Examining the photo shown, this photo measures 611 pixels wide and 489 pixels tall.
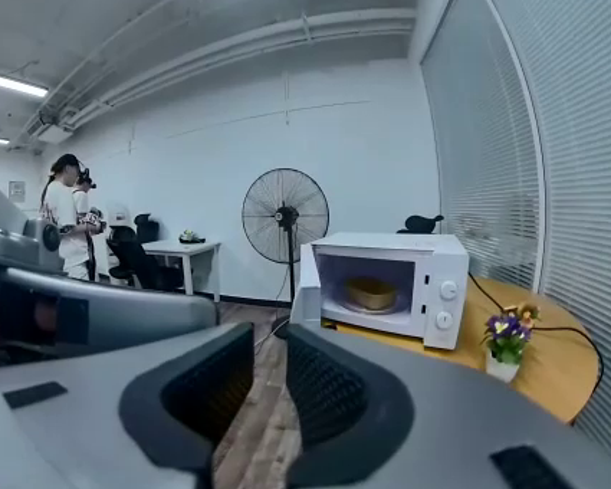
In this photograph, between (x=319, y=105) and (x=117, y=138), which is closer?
(x=319, y=105)

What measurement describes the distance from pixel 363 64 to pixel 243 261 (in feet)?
8.03

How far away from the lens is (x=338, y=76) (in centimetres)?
182.6

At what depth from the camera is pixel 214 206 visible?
2.23 metres

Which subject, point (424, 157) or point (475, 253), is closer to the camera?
point (475, 253)

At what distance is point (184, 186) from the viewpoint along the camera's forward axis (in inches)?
88.39

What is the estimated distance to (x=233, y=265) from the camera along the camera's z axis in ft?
7.60

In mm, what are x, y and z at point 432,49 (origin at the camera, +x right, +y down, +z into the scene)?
(1070, -1476, 1214)

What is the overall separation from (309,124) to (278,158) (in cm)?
47.2

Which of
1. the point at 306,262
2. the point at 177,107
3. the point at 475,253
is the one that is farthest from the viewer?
the point at 177,107

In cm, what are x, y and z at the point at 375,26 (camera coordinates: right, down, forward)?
(71.2, -189.7, 135.6)

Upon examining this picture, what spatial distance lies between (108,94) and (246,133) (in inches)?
77.72

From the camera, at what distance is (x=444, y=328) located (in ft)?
1.53

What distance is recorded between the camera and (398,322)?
567 mm

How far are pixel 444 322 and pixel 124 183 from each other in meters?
3.62

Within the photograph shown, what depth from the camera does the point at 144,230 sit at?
229.6 centimetres

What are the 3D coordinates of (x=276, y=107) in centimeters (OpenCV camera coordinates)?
(-27.1, -142.0, 196.0)

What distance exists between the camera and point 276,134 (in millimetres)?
2005

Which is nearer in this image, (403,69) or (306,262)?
(306,262)

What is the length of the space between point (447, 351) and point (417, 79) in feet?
7.29

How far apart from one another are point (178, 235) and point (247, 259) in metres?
0.95

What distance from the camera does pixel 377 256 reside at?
56.4 cm

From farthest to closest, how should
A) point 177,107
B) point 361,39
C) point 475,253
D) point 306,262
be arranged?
point 177,107
point 361,39
point 475,253
point 306,262
